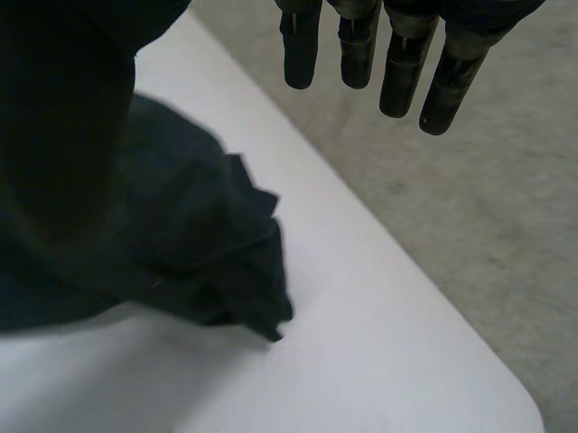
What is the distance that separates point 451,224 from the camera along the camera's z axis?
63.3cm

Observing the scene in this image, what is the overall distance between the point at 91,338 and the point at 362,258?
0.399 m

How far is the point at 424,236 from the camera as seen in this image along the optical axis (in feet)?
2.170

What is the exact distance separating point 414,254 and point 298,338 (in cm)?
40.8

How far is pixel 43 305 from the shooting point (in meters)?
0.222

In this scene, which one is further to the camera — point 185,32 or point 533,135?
point 185,32

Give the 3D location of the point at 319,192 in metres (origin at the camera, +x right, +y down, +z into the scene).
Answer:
(0.057, -0.036, 0.605)

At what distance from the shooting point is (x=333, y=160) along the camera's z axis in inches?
28.58

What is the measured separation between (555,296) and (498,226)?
0.139 metres

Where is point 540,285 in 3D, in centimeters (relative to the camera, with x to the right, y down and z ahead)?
(41.8, 11.8, 57.9)

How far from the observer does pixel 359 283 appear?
48.9 cm

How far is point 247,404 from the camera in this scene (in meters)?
0.267

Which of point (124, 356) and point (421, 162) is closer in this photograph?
point (124, 356)

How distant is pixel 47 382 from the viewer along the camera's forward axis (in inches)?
7.90

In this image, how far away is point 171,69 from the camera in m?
0.559

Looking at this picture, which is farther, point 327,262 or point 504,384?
point 504,384

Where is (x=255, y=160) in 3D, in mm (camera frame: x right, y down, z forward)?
(-46, -80, 534)

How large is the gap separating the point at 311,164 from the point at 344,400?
1.415ft

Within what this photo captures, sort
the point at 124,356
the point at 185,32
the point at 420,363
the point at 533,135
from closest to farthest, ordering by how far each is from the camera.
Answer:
the point at 124,356, the point at 420,363, the point at 533,135, the point at 185,32

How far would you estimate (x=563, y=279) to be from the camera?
0.561 metres

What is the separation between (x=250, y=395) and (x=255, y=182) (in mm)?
284

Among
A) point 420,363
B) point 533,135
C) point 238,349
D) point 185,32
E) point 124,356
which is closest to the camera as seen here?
point 124,356

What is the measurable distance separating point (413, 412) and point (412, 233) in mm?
357
